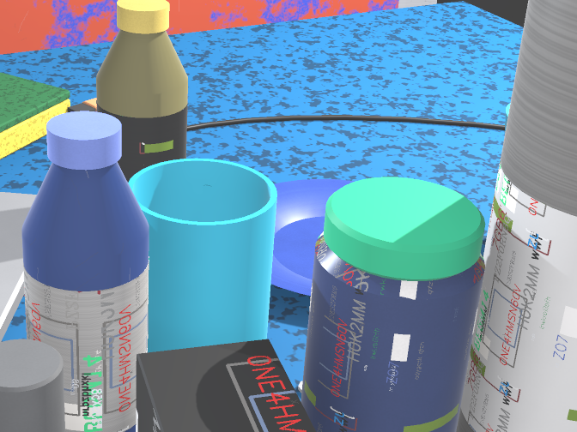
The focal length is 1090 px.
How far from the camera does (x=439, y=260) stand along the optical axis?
39.5 cm

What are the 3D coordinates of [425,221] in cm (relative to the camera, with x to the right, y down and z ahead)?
(5.1, 0.2, 41.0)

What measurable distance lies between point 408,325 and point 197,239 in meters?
0.139

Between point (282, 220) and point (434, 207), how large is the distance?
28.6cm

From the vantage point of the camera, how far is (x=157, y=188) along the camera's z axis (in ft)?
1.846

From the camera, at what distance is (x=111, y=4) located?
1.131 m

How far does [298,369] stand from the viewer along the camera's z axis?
56.7cm

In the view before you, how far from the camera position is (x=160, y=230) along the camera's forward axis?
1.673ft

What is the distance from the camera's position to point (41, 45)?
1111 millimetres

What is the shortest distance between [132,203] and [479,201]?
0.362 metres

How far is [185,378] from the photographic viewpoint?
401 mm

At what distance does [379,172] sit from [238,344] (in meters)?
0.385

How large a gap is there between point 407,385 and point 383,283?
0.144ft

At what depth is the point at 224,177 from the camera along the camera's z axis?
0.570 m

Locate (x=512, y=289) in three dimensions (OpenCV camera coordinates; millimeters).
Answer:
(87, 29, 428)

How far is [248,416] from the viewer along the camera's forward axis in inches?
15.12

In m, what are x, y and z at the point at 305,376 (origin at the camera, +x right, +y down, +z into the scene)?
(0.007, 0.066, 0.447)
